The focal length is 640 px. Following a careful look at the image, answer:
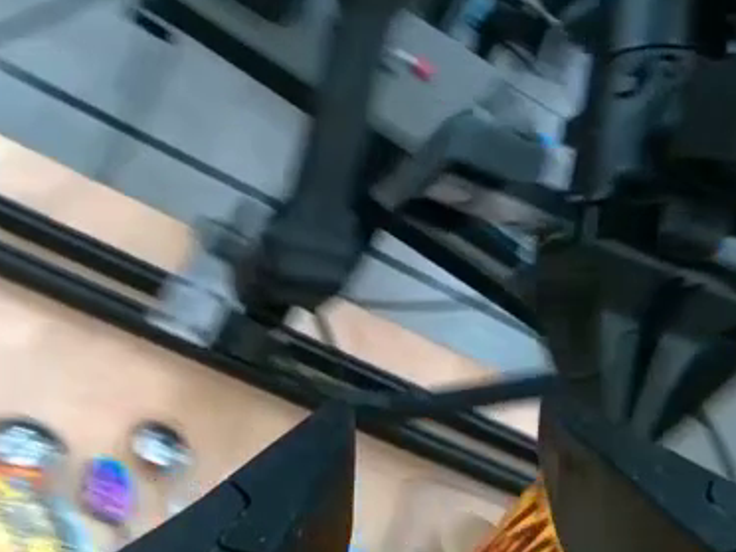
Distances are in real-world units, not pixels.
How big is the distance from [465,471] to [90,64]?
2.522 meters

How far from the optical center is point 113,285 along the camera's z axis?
0.587m

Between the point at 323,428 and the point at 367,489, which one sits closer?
the point at 323,428

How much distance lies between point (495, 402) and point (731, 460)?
2.647 meters

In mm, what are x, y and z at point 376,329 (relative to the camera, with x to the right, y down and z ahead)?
(11, 61, 725)

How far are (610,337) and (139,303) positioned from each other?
0.450 metres

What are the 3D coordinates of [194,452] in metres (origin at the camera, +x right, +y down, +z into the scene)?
(-0.136, 0.139, 0.502)

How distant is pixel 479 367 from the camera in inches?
30.16

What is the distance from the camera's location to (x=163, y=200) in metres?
2.150

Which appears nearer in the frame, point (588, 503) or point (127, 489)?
point (588, 503)

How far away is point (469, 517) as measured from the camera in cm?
42.8

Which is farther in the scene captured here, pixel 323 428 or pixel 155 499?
pixel 155 499

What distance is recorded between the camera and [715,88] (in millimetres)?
197

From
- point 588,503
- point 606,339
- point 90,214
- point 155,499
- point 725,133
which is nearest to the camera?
point 588,503

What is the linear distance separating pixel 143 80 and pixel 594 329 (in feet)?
9.209

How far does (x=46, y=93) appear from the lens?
230.0cm

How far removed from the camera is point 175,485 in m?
0.471

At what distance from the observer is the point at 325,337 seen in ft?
2.175

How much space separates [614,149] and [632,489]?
0.570 feet

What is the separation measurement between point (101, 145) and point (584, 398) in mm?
2298

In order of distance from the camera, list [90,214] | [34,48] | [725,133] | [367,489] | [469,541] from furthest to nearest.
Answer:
[34,48] → [90,214] → [367,489] → [469,541] → [725,133]

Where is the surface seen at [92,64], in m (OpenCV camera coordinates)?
(-1.094, -0.838, 2.600)

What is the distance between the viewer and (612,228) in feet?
0.713
